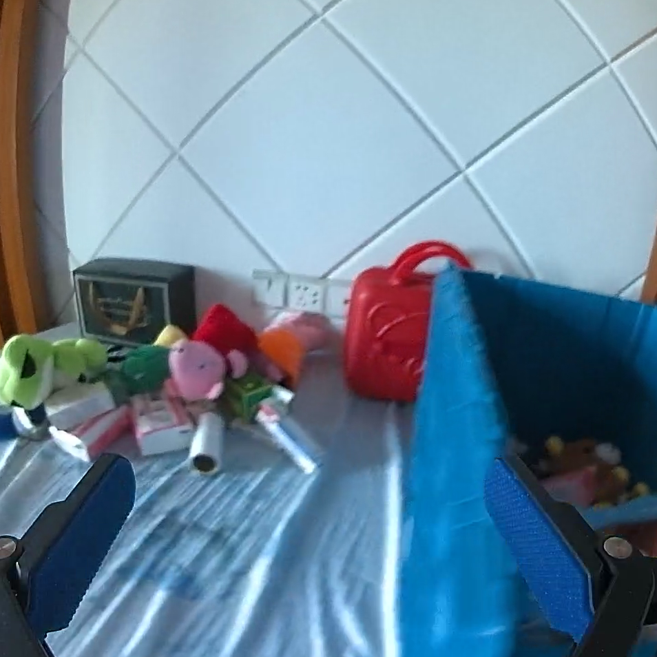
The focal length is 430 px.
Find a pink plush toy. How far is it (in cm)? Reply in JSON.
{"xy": [202, 369], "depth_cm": 64.9}
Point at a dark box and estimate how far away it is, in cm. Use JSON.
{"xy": [131, 297], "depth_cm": 84.8}
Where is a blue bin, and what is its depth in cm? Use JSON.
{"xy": [628, 358], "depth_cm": 56.1}
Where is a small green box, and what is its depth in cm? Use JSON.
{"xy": [248, 396], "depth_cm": 66.5}
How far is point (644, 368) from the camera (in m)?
0.53
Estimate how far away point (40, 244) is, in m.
0.95
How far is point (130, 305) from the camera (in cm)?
85.5
